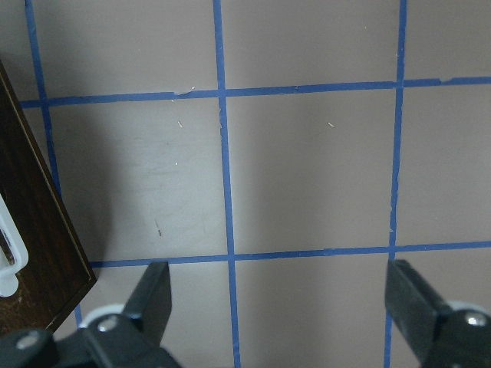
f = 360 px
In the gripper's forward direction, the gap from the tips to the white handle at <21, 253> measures 18 centimeters.
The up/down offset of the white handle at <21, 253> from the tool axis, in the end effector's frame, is 7 centimeters down.
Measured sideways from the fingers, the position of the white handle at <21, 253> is 24 centimeters to the left.
